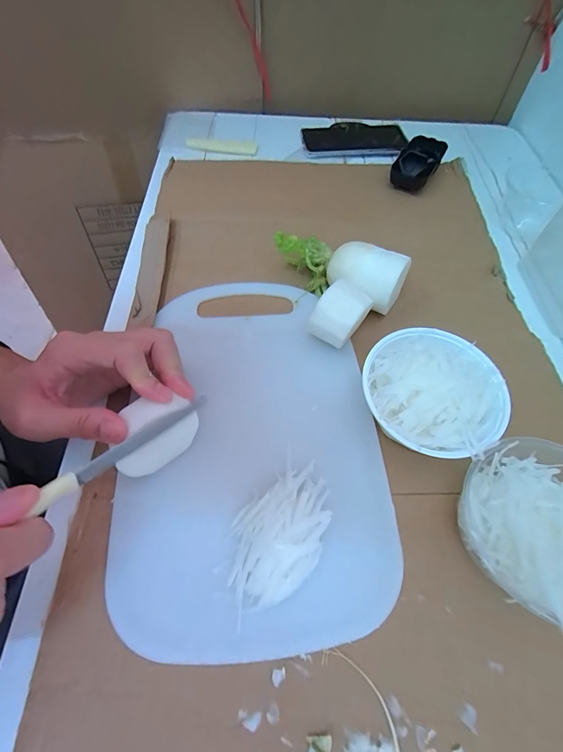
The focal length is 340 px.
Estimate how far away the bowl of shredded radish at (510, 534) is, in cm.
23.6
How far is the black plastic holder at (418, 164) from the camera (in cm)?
48.9
